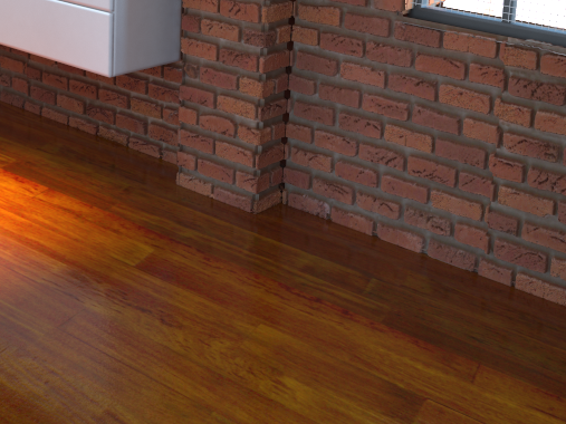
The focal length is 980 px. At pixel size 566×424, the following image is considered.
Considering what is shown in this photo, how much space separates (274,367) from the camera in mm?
2398

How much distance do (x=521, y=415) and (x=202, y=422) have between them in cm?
70

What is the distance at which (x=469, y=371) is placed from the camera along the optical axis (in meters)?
2.44

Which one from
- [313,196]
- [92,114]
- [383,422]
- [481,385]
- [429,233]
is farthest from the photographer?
[92,114]

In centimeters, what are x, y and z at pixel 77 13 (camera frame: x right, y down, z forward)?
(-68, -64, 316)

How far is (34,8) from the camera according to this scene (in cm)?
330

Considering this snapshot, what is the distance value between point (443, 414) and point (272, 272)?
0.72 meters

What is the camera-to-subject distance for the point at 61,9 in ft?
10.5

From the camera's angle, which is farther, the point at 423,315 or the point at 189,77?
the point at 189,77

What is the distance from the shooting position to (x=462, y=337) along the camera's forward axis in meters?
2.58

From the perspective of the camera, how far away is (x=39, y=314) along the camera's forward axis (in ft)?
8.36

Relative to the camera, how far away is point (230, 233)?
10.0ft

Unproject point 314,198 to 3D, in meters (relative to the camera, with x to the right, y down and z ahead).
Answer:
(0.10, -0.05, 3.22)

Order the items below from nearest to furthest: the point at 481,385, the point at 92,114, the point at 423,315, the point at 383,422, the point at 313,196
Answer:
the point at 383,422
the point at 481,385
the point at 423,315
the point at 313,196
the point at 92,114

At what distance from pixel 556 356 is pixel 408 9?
3.35 ft

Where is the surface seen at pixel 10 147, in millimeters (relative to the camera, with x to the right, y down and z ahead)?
(-1006, -232, 3616)

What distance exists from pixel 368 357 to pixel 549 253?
0.64 m

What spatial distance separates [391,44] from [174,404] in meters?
1.23

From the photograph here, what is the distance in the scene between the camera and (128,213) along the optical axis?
314 cm

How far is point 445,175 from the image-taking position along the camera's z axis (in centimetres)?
287

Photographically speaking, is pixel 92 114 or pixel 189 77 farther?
pixel 92 114

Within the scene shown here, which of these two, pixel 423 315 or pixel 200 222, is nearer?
pixel 423 315

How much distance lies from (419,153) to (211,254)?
2.21ft
